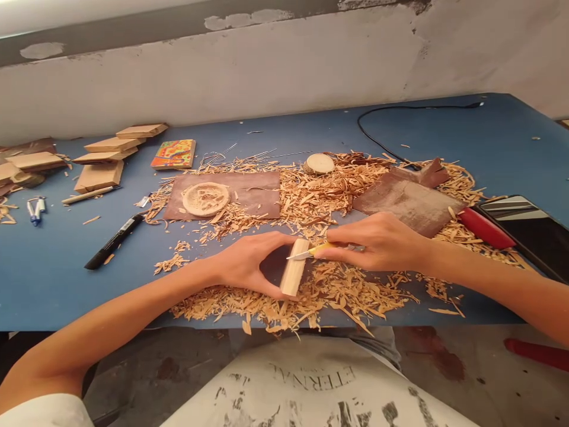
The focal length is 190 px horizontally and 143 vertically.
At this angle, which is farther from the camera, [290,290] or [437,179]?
[437,179]

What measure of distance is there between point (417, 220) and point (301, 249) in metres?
0.218

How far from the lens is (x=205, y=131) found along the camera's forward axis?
0.473 metres

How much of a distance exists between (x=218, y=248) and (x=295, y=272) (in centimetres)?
15.9

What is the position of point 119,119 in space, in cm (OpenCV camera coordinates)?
(-43.2, -32.7, 44.3)

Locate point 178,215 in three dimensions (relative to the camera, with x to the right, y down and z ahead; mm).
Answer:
(-204, 6, 340)

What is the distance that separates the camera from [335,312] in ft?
0.862

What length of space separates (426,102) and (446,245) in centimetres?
51.0

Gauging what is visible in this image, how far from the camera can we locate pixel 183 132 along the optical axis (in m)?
0.476

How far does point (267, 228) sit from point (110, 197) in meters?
0.363

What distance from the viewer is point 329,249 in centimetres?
22.8

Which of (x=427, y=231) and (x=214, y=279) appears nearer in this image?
(x=214, y=279)

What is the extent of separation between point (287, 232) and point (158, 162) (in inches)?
13.99

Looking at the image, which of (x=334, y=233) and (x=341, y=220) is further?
(x=341, y=220)

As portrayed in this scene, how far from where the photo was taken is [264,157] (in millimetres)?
414

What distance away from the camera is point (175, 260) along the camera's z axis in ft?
0.981

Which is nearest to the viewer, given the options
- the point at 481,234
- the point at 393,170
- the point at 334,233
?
the point at 334,233

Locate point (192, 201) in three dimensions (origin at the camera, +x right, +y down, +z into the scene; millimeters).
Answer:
(-180, -32, 347)

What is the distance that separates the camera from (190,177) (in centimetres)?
37.8

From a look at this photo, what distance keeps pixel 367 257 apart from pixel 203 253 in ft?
0.810

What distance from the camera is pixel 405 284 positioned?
284mm

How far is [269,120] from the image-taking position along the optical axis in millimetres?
489

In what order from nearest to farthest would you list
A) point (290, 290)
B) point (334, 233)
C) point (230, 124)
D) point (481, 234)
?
point (290, 290), point (334, 233), point (481, 234), point (230, 124)
